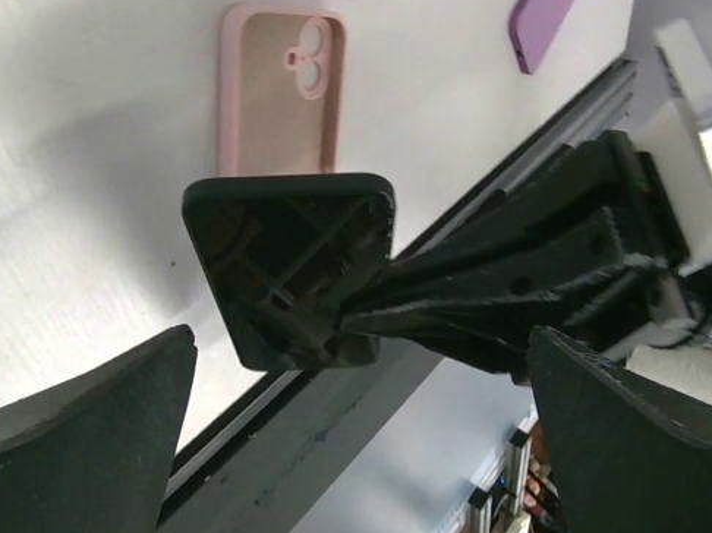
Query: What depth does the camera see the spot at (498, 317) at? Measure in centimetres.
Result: about 23.2cm
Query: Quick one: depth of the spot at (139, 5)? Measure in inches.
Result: about 8.8in
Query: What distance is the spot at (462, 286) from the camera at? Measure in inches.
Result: about 8.8in
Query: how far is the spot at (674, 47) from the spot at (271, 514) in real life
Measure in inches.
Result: about 15.6in
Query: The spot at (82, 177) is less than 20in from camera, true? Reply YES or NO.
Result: YES
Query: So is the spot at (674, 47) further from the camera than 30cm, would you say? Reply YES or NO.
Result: NO
